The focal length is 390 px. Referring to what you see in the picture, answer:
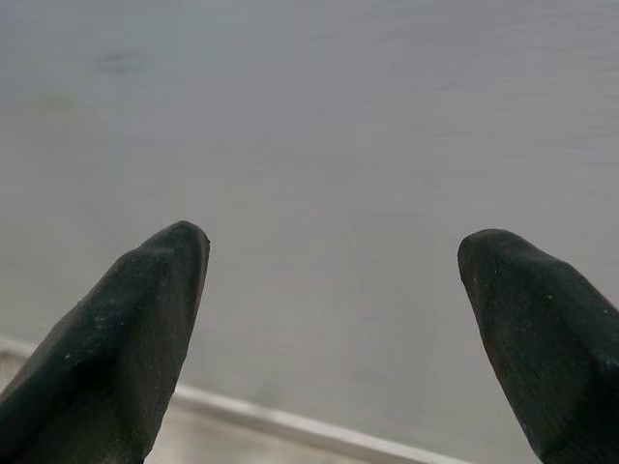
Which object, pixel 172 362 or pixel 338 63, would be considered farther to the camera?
pixel 338 63

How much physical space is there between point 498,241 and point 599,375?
0.038 metres

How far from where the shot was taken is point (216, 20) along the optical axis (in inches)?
7.83

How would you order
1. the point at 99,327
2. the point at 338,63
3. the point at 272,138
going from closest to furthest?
1. the point at 99,327
2. the point at 338,63
3. the point at 272,138

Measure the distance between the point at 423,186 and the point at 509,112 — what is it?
61 mm

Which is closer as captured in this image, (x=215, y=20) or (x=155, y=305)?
(x=155, y=305)

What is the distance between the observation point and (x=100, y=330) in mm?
58

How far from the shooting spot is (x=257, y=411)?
591 mm

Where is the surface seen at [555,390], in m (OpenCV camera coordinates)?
(0.042, 0.028, 0.065)

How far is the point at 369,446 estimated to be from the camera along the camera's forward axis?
56.1 centimetres

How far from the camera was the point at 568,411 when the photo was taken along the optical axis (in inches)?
2.45

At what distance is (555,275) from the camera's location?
2.78 inches

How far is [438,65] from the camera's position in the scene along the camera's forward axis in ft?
0.610

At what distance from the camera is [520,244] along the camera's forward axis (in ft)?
0.279

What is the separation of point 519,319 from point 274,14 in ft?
0.582

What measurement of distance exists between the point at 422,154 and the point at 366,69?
5.8 cm

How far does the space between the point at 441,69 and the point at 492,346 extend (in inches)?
5.77

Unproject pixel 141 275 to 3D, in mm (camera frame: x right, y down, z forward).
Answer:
(-30, 9, 69)

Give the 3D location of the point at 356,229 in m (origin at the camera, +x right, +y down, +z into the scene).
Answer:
(0.033, 0.002, 0.270)

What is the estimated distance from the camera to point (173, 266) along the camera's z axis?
0.248 feet

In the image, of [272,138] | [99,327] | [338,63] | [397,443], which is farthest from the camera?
[397,443]

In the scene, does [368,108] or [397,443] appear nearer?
[368,108]
